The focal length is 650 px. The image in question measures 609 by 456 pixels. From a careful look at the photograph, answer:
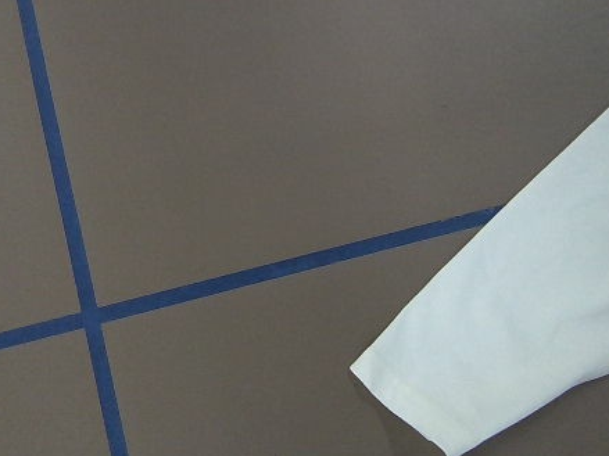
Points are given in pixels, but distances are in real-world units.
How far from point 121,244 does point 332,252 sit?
0.135 m

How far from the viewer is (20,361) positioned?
39.2 cm

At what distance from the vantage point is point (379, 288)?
420 millimetres

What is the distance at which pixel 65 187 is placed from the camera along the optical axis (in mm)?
408

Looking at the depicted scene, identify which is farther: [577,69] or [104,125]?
[577,69]

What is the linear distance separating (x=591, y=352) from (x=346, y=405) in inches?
6.27

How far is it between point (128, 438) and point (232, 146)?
19.4 centimetres

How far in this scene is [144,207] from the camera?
1.349ft

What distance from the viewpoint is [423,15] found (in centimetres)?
44.7

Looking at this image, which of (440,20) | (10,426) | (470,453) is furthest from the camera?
(440,20)

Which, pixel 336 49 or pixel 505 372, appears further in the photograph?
pixel 336 49

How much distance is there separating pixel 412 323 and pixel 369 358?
3.5cm

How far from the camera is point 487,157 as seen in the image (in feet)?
1.437

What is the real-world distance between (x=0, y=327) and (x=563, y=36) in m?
0.422

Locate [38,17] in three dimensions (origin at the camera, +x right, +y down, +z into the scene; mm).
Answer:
(-179, -141, 420)

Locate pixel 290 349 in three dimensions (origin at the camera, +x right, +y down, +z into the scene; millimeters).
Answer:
(-9, 77, 409)

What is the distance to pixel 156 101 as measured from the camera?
0.420 meters

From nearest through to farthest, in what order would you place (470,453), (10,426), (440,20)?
(10,426), (470,453), (440,20)

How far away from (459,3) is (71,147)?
11.14 inches

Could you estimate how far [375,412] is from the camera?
0.410m

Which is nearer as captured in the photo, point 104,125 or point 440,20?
point 104,125

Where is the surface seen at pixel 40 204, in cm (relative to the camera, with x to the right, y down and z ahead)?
(-16.8, -1.5, 40.5)

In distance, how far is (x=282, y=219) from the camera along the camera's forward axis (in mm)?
419
